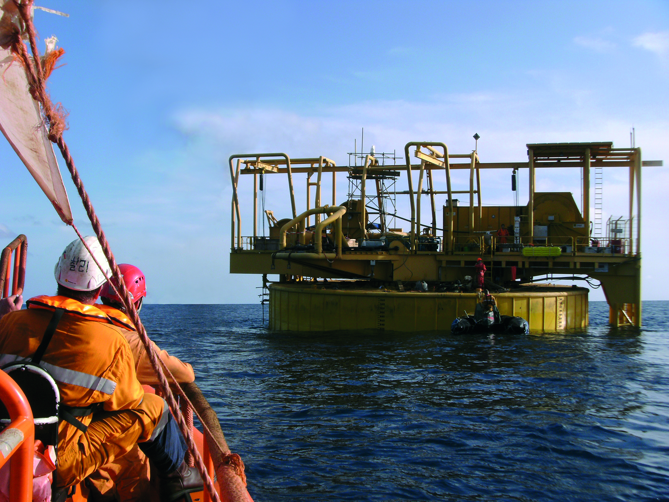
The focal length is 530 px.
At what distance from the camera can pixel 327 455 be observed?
8594 millimetres

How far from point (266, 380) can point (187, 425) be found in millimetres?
10427

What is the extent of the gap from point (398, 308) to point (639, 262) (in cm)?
1171

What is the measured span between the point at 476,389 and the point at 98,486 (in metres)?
10.9

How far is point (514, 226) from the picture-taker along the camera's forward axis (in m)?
26.7

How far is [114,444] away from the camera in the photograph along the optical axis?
3.32 m

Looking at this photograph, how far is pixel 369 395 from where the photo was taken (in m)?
12.6

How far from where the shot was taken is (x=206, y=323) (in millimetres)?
40125

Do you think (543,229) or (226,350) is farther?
(543,229)

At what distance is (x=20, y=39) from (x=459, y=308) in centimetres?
2193

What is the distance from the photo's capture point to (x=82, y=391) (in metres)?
2.95

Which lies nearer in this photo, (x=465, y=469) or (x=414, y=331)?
(x=465, y=469)

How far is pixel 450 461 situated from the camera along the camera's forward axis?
8414 millimetres

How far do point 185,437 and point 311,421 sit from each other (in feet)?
25.4

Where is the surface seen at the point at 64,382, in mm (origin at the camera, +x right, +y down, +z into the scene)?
(-1480, 719, 2887)

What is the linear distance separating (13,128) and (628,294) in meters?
27.6

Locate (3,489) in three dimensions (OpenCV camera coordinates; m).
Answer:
(-1.56, 1.12, 2.48)

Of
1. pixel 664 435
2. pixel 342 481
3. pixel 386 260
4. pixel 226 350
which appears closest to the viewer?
pixel 342 481

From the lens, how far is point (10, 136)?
260cm

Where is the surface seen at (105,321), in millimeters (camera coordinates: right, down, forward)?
(-1363, 417, 3137)

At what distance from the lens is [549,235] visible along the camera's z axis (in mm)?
26750

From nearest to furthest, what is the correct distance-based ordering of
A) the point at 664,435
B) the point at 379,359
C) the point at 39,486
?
the point at 39,486, the point at 664,435, the point at 379,359

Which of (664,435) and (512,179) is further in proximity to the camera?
(512,179)
